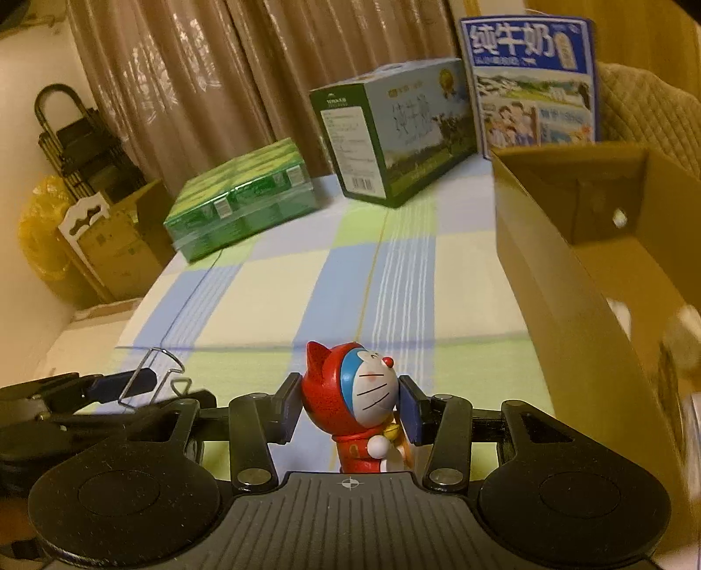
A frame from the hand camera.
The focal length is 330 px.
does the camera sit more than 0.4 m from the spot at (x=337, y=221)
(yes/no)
Yes
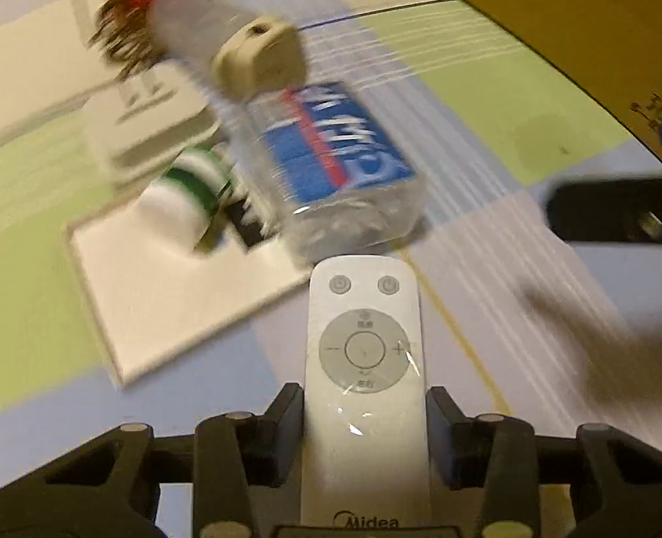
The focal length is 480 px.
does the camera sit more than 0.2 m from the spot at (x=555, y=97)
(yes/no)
Yes
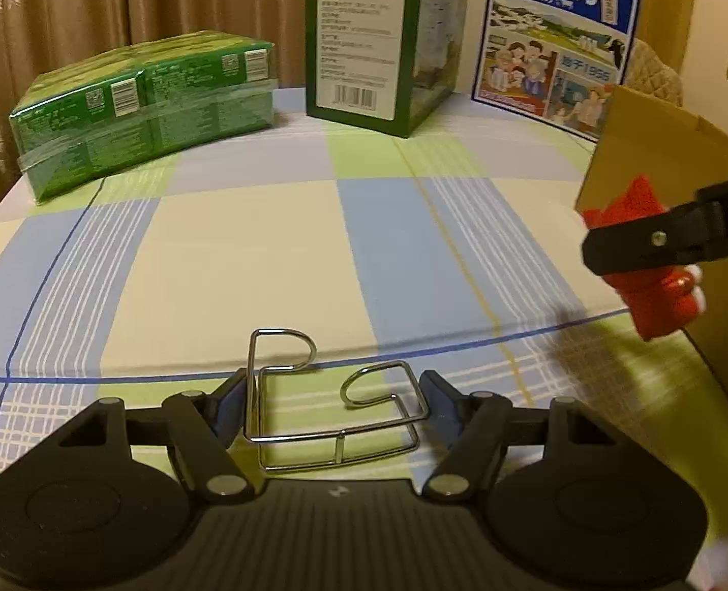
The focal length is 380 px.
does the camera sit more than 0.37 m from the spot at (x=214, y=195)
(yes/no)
No
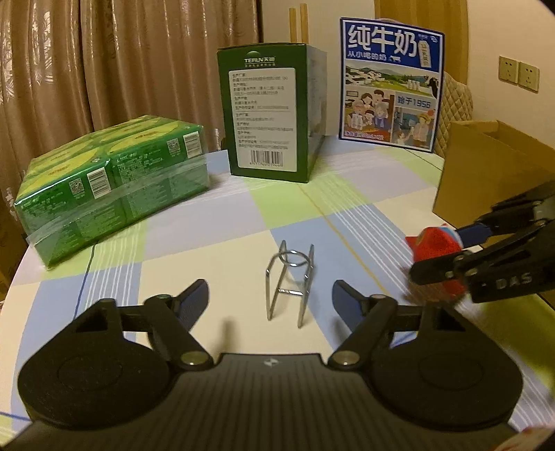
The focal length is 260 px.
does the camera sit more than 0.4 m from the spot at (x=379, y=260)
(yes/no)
No
